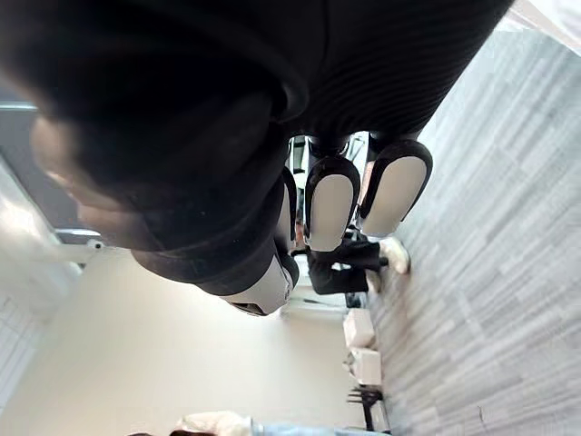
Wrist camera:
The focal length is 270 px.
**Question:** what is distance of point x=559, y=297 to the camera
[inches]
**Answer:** 29.4 in

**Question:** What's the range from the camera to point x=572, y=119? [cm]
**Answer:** 73.2 cm

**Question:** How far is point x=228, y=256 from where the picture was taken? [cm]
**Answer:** 8.9 cm

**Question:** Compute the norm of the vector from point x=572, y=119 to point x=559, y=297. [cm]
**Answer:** 49.2 cm

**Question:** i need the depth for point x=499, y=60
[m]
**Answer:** 1.013 m

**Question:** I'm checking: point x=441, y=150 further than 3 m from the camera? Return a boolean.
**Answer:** False

